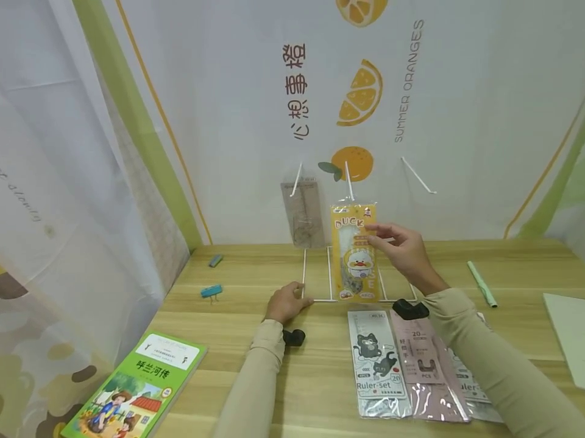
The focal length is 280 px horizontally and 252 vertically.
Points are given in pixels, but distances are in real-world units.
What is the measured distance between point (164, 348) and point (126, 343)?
0.355 feet

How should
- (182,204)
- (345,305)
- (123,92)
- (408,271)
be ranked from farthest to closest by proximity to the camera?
1. (182,204)
2. (345,305)
3. (123,92)
4. (408,271)

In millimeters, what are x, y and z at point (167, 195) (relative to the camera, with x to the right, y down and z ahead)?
(-304, -65, 679)

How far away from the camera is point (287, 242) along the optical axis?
885mm

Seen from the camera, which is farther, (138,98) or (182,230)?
(182,230)

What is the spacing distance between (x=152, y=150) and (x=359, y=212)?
451 mm

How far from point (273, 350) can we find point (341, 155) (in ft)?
1.543

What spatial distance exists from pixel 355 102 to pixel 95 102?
0.478m

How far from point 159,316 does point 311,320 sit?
36.0 centimetres

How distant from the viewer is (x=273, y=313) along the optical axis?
0.548 m

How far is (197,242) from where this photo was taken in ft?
2.810

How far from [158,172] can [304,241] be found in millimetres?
393

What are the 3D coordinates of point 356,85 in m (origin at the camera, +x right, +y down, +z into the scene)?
(0.124, -0.287, 0.555)

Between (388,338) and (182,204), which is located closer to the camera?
(388,338)

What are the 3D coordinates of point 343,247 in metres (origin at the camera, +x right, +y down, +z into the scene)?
(0.096, 0.059, 0.542)

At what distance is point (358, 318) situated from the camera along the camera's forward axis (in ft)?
2.008

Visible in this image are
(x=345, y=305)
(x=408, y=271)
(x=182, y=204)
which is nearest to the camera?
(x=408, y=271)

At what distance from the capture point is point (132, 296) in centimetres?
63.7

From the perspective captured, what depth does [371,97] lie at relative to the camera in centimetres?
56.9

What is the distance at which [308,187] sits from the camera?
2.089 feet

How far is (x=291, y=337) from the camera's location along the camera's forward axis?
54.8 centimetres

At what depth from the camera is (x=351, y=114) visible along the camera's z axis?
59.3cm

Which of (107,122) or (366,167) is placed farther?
(366,167)
